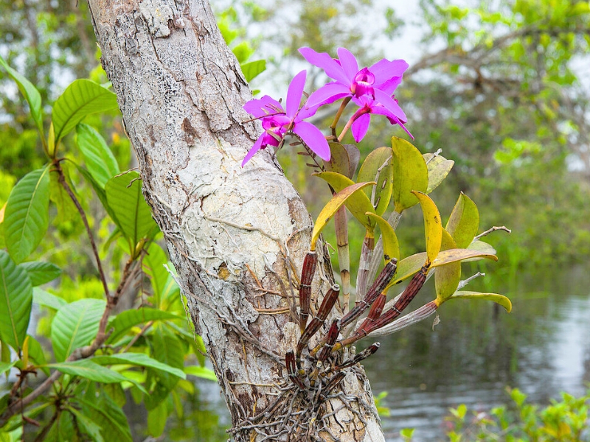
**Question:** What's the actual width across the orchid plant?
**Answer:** Maybe 307 mm.

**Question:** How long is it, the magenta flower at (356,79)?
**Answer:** around 104 mm

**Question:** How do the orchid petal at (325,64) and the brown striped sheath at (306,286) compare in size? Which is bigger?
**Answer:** The brown striped sheath comes out bigger.

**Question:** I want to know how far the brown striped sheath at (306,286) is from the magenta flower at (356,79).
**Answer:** Straight line: 217 mm.

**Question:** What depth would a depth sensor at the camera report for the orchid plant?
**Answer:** 805 mm from the camera.

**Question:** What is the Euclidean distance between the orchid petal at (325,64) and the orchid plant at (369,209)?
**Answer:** About 157 mm apart.

